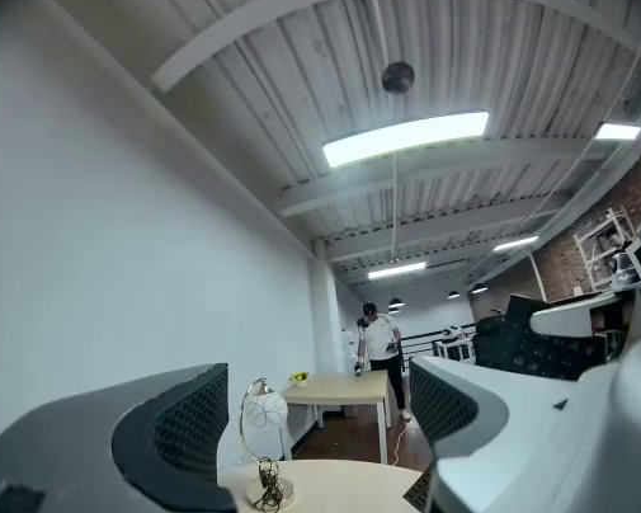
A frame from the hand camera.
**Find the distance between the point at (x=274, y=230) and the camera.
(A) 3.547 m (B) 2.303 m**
B

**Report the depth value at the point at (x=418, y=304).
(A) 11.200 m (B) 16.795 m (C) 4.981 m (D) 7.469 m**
C

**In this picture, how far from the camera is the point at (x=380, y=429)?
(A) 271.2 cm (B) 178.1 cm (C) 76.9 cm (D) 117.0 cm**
D

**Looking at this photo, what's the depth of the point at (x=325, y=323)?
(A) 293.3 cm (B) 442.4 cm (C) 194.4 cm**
A

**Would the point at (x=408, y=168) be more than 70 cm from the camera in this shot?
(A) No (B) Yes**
B

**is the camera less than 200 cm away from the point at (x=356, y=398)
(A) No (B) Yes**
B

